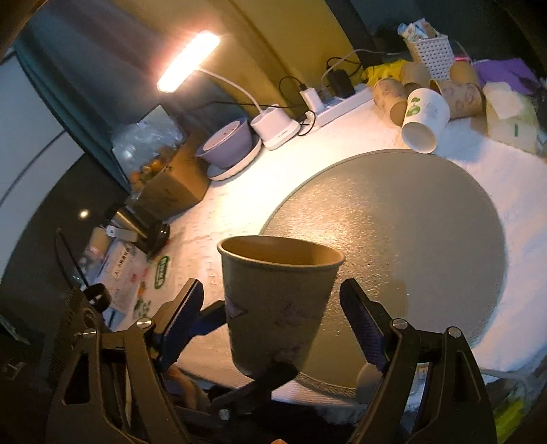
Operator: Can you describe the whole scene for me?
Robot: A black gripper reaches over a light-coloured table with a round grey mat on it, and a tan cup is between its fingers. Along the back and side of the table are a glowing lamp, a potted-plant-style bowl on a saucer, a cardboard box, several more cups and a white basket. Dark curtains and a yellowish surface are behind the table.
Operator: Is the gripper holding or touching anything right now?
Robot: A tan paper cup sits upright between the black gripper's fingers, though it isn't clear that they are gripping it firmly.
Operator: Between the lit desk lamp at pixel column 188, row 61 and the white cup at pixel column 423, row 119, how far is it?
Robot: 399 millimeters
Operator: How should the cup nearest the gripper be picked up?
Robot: Close the fingers gently around its sides and keep it upright, because a thin paper cup can crush easily.
